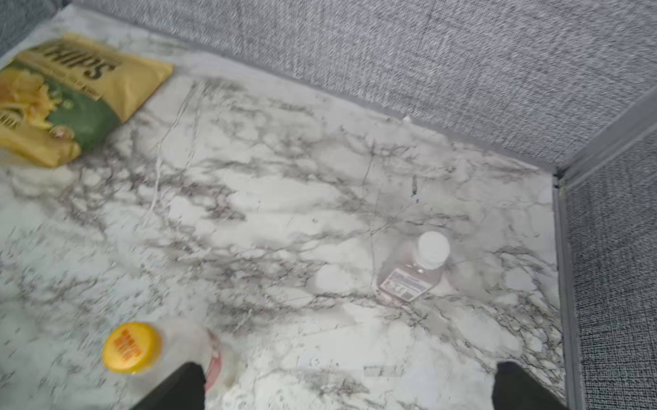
The point at (486, 11) is at a depth of 0.448 m.
In the real scene, the squarish pink-tinted bottle at pixel (411, 274) and the white cap at pixel (432, 246) are separated by 0.048 m, point to point.
The distance between the lens and the white cap at pixel (432, 246) is 0.348 m.
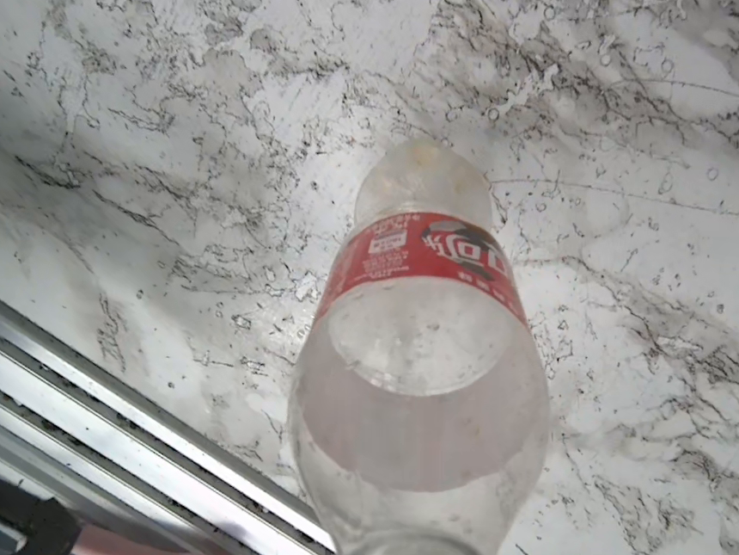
The point at (152, 92) is at a depth of 0.295 m.
In the real scene, the point at (427, 101) and the point at (152, 92) are separated by 0.130 m, point to point.
The distance between the lens and the point at (700, 171) is 0.273 m.
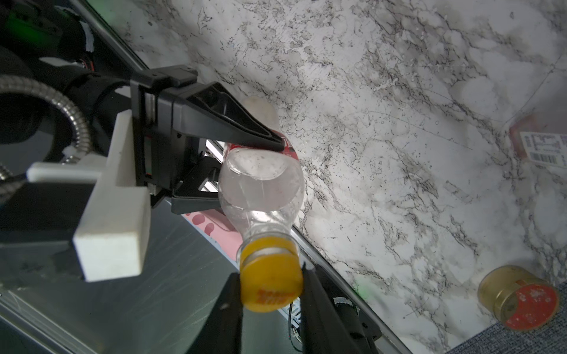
The orange-yellow cap at pixel (269, 276) is at a depth of 0.078 m.
In the real scene, the orange-yellow cap at pixel (269, 276) and the point at (101, 77) are separated by 0.184 m, point to point.
The distance between the lens and the point at (101, 77) is 0.151 m.
